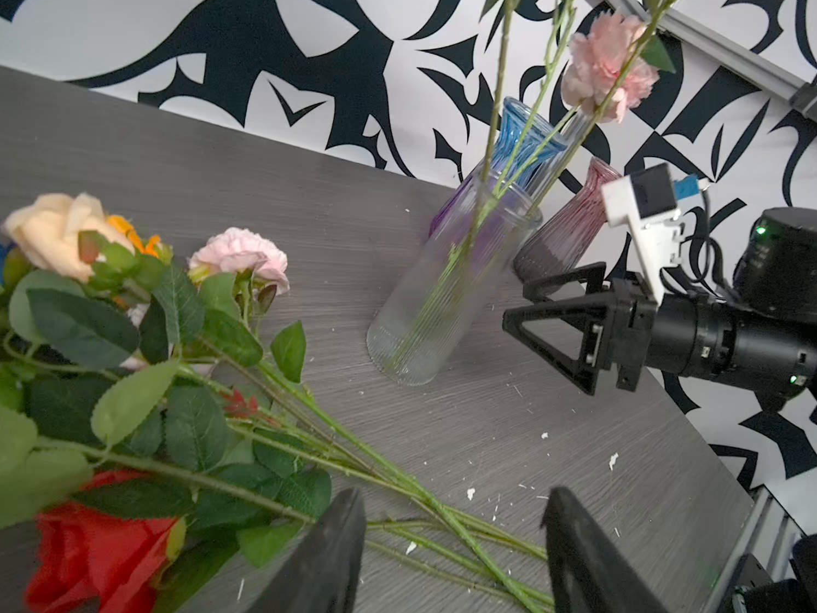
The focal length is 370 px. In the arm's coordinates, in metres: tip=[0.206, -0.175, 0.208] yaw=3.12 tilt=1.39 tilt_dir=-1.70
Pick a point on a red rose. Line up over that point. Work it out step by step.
Red rose: at (104, 556)
Where the gripper would land: below the image
Error right in the image ≈ -0.089 m
Error up in the image ≈ 0.020 m
Image right, in the arm's axes = (cos(yaw), sin(yaw)) = (cos(3.12), sin(3.12)) = (-1.000, 0.022)
Image up, in the arm's axes = (-sin(yaw), cos(yaw)) = (-0.022, -1.000)
Move = error right × image right + error up × image up = -0.089 × (-1.000, 0.022) + 0.020 × (-0.022, -1.000) = (0.089, -0.022) m
New position = tip + move = (0.206, -0.175) + (0.089, -0.022) = (0.295, -0.197) m
Distance to move = √(0.089² + (-0.022)²) = 0.092 m
Lined up already (within 0.02 m)? 0.092 ≥ 0.02, so no
